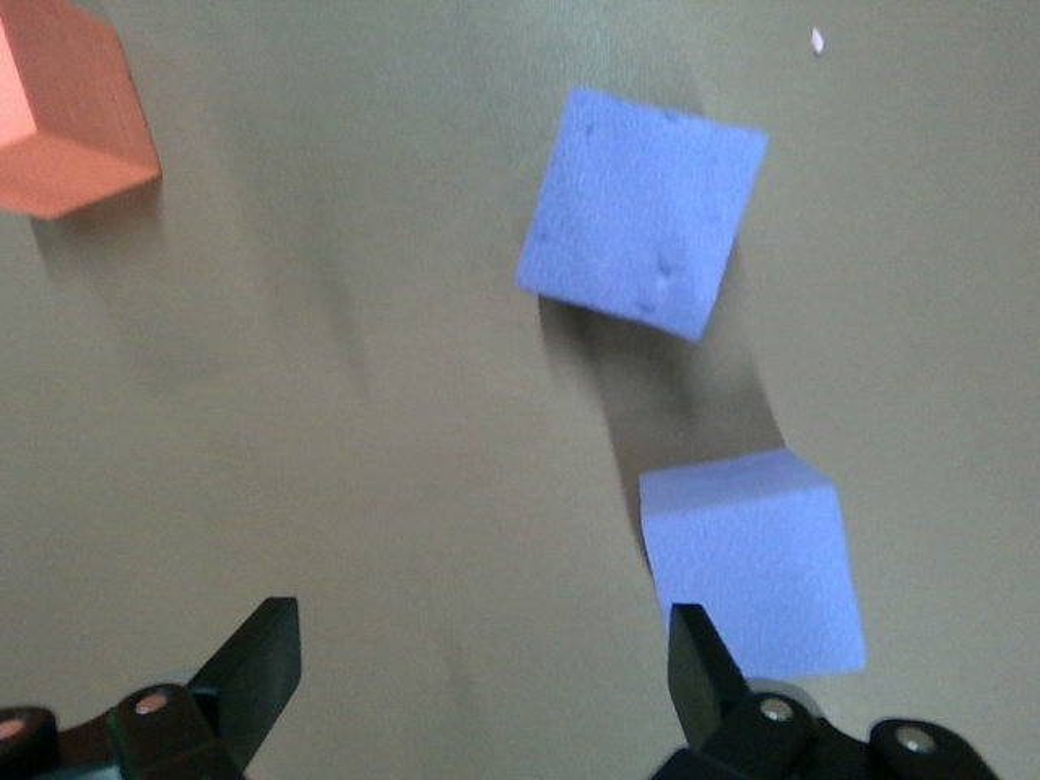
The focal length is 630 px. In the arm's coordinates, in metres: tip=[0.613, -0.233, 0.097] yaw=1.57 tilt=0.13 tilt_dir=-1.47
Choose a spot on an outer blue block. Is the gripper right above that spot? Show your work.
Outer blue block: pixel (741, 532)
Going straight down, the gripper lands at: (532, 520)
Offset right in the image ≈ 0.072 m
Offset up in the image ≈ 0.016 m
Image right, in the arm's axes = (cos(yaw), sin(yaw)) = (cos(1.57), sin(1.57)) = (0.001, 1.000)
Image up, in the arm's axes = (-sin(yaw), cos(yaw)) = (-1.000, 0.001)
Move = offset right × image right + offset up × image up = 0.072 × (0.001, 1.000) + 0.016 × (-1.000, 0.001) = (-0.016, 0.072) m
New position = tip + move = (0.613, -0.233) + (-0.016, 0.072) = (0.597, -0.161) m
Length of the move = √((-0.016)² + 0.072²) = 0.074 m
Lined up (within 0.02 m)? 0.074 ≥ 0.02, so no
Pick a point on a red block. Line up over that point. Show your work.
Red block: pixel (77, 147)
Going straight down, the gripper lands at: (532, 520)
Offset right in the image ≈ -0.160 m
Offset up in the image ≈ 0.150 m
Image right, in the arm's axes = (cos(yaw), sin(yaw)) = (cos(1.57), sin(1.57)) = (0.001, 1.000)
Image up, in the arm's axes = (-sin(yaw), cos(yaw)) = (-1.000, 0.001)
Move = offset right × image right + offset up × image up = -0.160 × (0.001, 1.000) + 0.150 × (-1.000, 0.001) = (-0.150, -0.160) m
New position = tip + move = (0.613, -0.233) + (-0.150, -0.160) = (0.463, -0.393) m
Length of the move = √((-0.150)² + (-0.160)²) = 0.219 m
Already lined up (within 0.02 m)? 0.219 ≥ 0.02, so no
